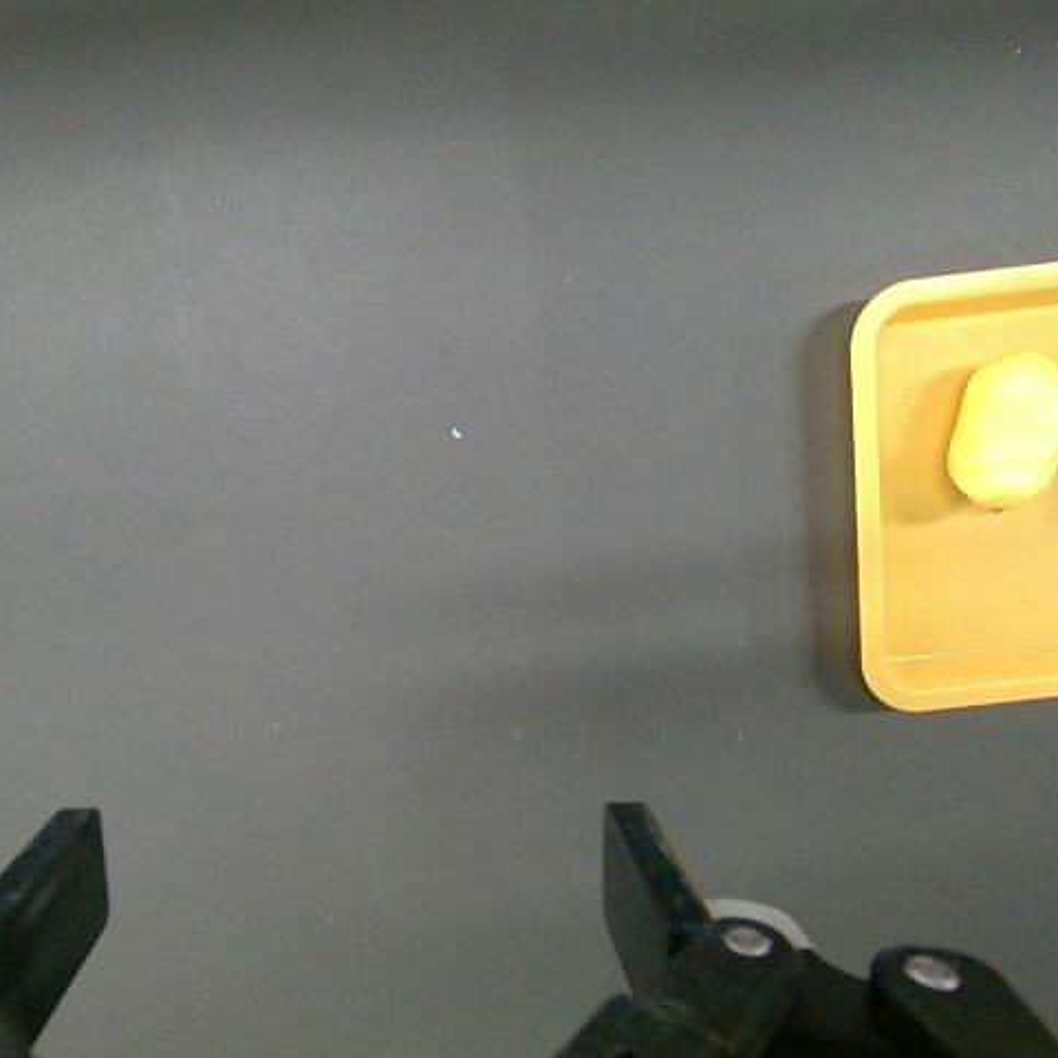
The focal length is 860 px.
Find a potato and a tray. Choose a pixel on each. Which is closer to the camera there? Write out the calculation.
Potato: pixel (1008, 428), depth ~ 47.5 cm
Tray: pixel (990, 620), depth ~ 54.4 cm
Compare the depths: 47.5 < 54.4
Closer to the camera: potato
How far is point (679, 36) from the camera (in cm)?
49.6
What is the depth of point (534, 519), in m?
0.54
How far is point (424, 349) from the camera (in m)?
0.53
